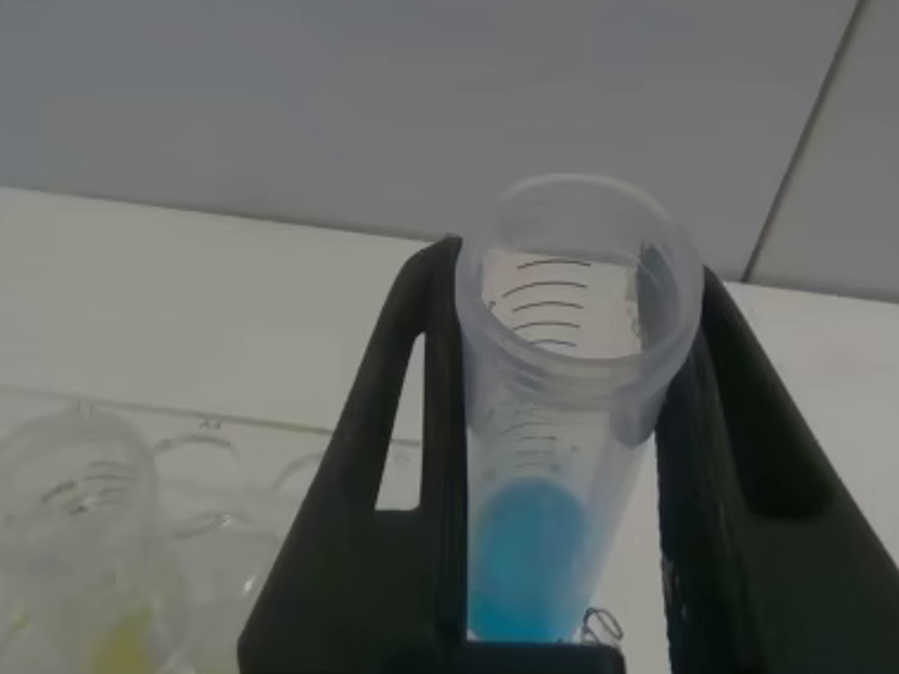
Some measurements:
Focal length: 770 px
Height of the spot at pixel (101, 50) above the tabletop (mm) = 85
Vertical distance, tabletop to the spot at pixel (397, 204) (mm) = 21
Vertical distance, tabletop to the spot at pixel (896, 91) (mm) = 110
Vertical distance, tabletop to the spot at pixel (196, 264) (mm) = 0
